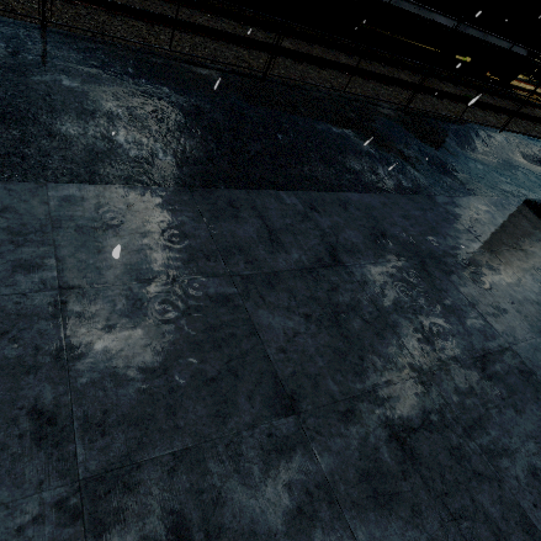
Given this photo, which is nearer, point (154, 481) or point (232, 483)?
point (154, 481)

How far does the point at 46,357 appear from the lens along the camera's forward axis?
93.2 inches

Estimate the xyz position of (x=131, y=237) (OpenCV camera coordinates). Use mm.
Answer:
(-1210, -295, 3307)

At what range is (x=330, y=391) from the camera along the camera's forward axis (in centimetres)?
305

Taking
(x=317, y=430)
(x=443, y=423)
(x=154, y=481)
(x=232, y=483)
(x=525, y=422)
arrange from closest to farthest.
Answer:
(x=154, y=481)
(x=232, y=483)
(x=317, y=430)
(x=443, y=423)
(x=525, y=422)

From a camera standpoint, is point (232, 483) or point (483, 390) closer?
point (232, 483)

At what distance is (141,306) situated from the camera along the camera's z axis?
2884 millimetres

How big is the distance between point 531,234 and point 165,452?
266 inches

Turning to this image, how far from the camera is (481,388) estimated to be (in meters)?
3.71

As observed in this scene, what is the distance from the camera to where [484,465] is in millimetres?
3154

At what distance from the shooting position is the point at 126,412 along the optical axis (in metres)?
2.36

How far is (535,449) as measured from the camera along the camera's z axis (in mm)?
3465

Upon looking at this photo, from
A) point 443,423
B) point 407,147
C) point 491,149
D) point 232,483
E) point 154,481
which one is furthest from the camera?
point 491,149

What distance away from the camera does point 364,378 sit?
326 cm

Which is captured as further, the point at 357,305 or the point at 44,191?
the point at 357,305

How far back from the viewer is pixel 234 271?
3.51 meters

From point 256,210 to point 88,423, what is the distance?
8.91ft

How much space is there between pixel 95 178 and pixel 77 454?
319 centimetres

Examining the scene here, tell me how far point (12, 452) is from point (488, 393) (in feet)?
11.9

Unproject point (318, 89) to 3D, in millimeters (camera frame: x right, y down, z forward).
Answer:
(1083, -4174, 8822)

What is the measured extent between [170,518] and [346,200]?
4110 millimetres

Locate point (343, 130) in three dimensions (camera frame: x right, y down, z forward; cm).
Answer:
(140, -276, 761)

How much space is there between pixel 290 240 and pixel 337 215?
3.35 feet
